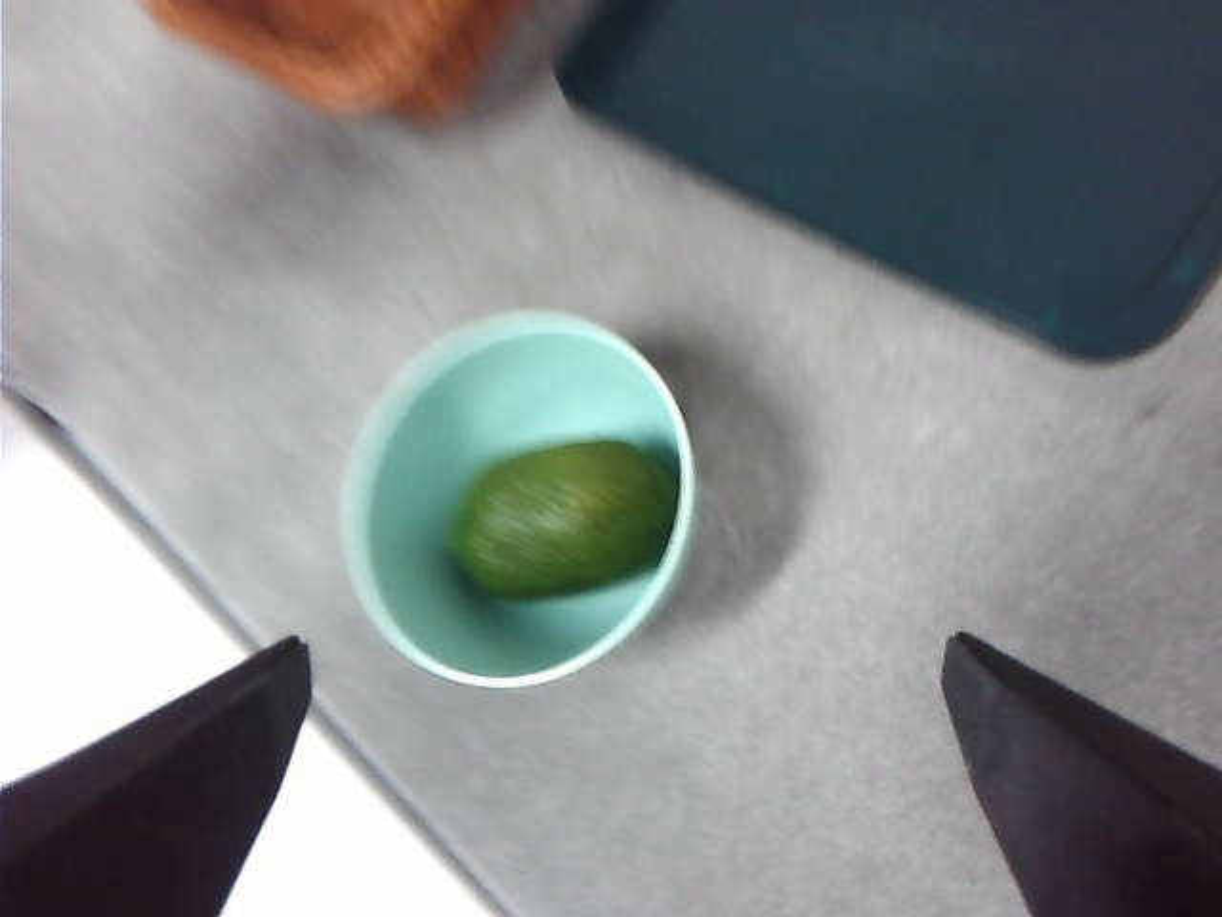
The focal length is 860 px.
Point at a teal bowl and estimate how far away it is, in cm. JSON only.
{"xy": [516, 383], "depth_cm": 30.8}
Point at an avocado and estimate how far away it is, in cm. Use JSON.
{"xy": [558, 520], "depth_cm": 27.5}
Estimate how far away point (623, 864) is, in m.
0.28
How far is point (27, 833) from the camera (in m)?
0.07
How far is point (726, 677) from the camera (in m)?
0.29
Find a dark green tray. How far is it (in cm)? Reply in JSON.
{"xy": [1020, 153], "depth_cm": 29.7}
